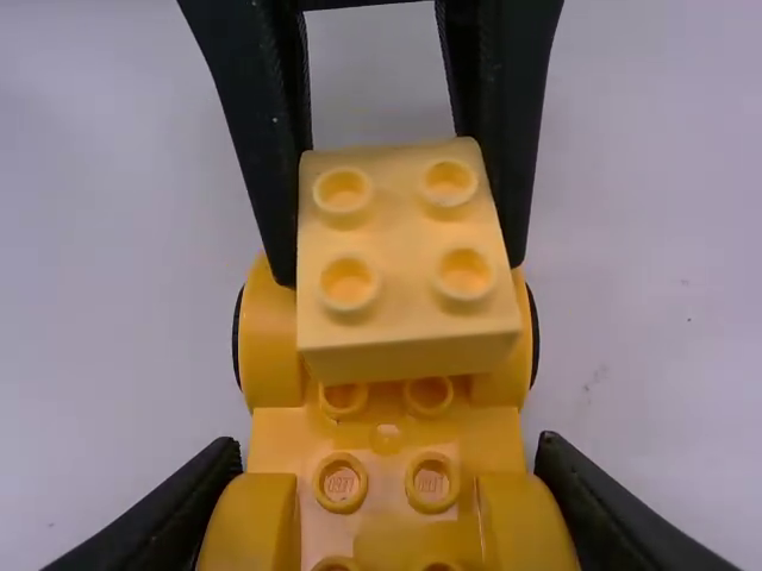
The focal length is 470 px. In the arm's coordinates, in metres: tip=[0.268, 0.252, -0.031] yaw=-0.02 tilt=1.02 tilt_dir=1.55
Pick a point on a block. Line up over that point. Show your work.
Block: pixel (406, 296)
Spot straight below the gripper: (385, 462)
Gap right in the picture ≈ 0.004 m
Gap up in the picture ≈ 0.015 m
Picture right, in the arm's axes = (cos(yaw), sin(yaw)) = (cos(-0.02), sin(-0.02)) = (1.000, -0.020)
Picture up, in the arm's axes = (-sin(yaw), cos(yaw)) = (0.020, 1.000)
Move = gap right * picture right + gap up * picture up = 0.004 * (1.000, -0.020) + 0.015 * (0.020, 1.000) = (0.004, 0.015) m
Goal = tip + move = (0.268, 0.252) + (0.004, 0.015) = (0.272, 0.267) m
Length of the move = sqrt(0.004^2 + 0.015^2) = 0.016 m
Already lined up (within 0.02 m)? 0.016 < 0.02, so yes
